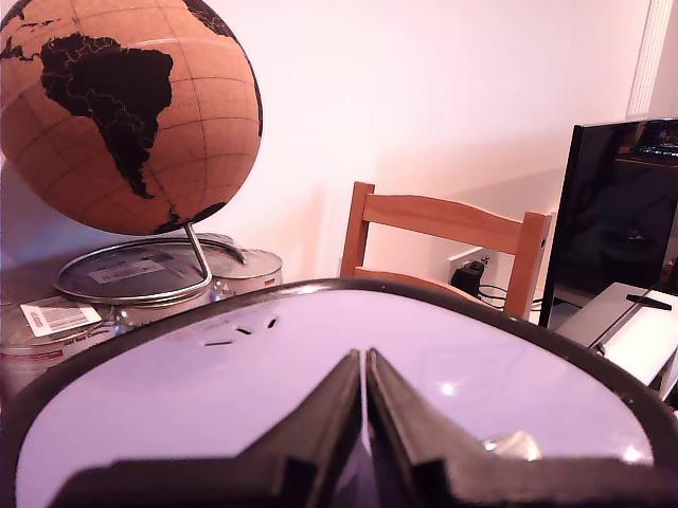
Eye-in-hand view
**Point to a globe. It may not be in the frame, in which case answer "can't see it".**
[128, 106]

